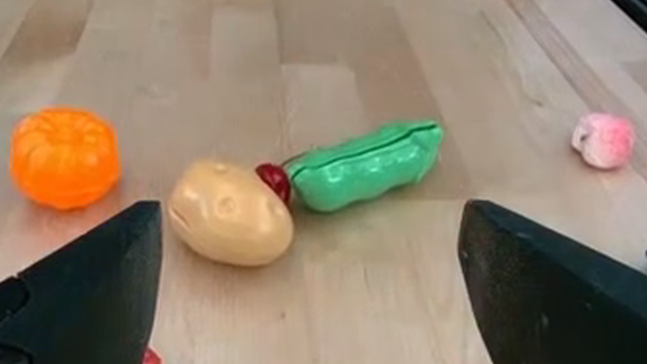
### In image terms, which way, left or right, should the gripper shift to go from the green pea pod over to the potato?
left

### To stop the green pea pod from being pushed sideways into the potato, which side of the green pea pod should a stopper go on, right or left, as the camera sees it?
left

